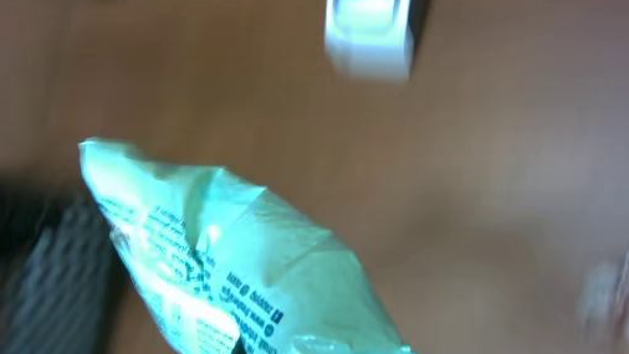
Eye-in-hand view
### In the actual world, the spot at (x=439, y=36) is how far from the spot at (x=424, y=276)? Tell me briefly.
Around 24.7 cm.

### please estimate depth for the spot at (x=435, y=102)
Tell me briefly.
Roughly 41.5 cm from the viewpoint.

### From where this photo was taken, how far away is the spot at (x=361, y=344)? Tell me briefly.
Roughly 6.8 cm from the viewpoint.

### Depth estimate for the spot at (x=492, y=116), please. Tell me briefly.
Depth: 38.5 cm.

